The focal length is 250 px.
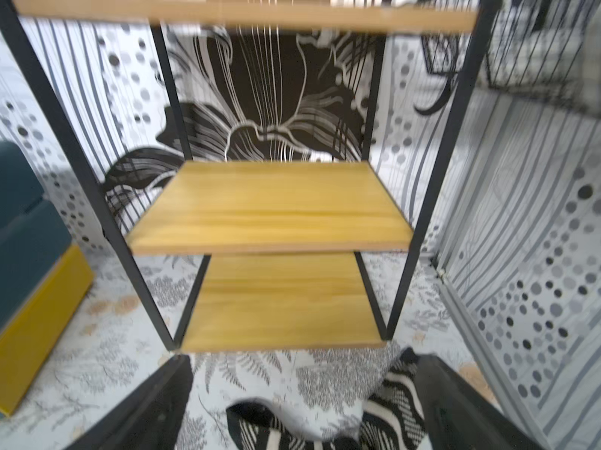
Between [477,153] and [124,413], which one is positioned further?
[477,153]

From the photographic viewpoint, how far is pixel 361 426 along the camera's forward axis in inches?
10.84

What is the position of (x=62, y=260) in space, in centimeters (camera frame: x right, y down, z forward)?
(-34.4, 4.8, 36.9)

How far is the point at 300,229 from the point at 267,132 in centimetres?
24.7

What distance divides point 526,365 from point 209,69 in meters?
0.625

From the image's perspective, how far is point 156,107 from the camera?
0.430 meters

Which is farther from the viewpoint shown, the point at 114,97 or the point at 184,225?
the point at 114,97

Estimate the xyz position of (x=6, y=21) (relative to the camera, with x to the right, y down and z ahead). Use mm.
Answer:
(-171, -111, 149)

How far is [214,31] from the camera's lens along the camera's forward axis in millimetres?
378

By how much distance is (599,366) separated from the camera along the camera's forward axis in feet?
0.885

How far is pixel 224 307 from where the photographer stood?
1.280 ft

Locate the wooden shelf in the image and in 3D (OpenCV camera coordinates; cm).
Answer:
(271, 207), at (-3.6, -2.0, 30.8)

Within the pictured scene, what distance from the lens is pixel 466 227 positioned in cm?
46.5

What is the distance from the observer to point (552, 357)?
31.5 cm

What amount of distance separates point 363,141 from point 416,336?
31.4 cm

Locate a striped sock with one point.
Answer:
(293, 444)

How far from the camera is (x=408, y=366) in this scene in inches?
12.53

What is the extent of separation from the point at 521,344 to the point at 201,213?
472mm

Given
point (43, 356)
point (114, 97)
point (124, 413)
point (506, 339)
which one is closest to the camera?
point (124, 413)
